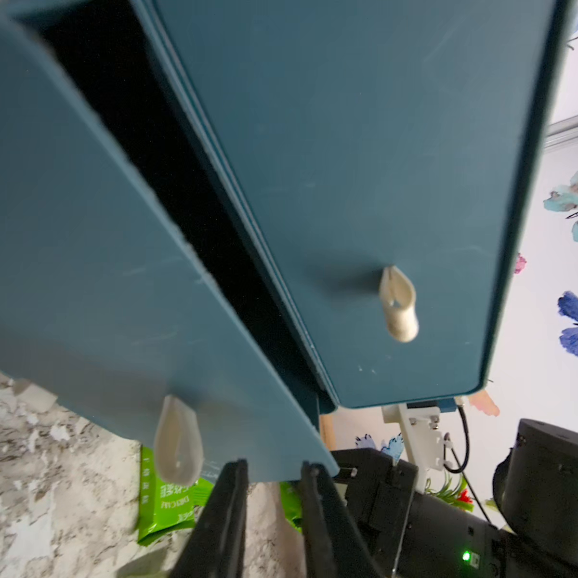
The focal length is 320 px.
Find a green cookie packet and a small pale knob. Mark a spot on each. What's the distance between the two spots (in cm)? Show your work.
Green cookie packet: at (168, 500), depth ≈ 23.3 cm
Small pale knob: at (396, 287), depth ≈ 9.8 cm
Difference in the image plane ≈ 18.0 cm
Depth difference = 23.3 − 9.8 = 13.5 cm
Total distance = √(difference in the image plane² + depth difference²) = √(18.0² + 13.5²) = 22.5 cm
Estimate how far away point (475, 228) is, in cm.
9.3
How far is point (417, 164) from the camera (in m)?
0.08
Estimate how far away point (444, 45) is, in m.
0.06
